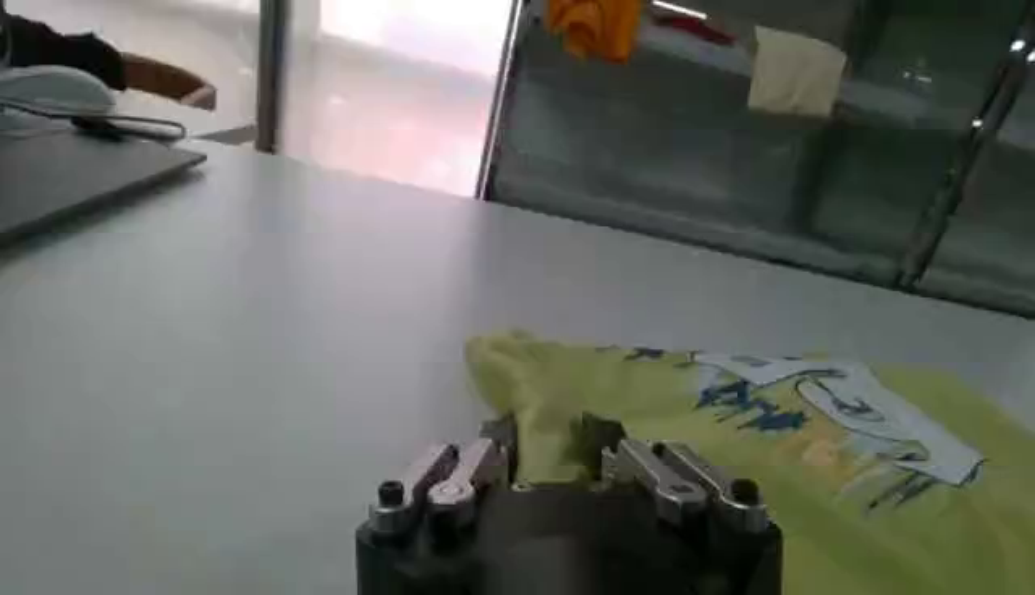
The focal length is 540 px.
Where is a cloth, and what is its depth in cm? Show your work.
Position in the image: (599, 36)
Edge pixels: (549, 30), (636, 30)
Size in the image = 636 - 549 = 87 px
Physical size ≈ 17.3 cm
Distance from the camera = focal length * physical size / size in the image = 540 * 17.3 / 87 = 107.4 cm
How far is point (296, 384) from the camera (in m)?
0.226
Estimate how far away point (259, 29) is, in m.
1.553
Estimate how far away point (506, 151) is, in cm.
145.9
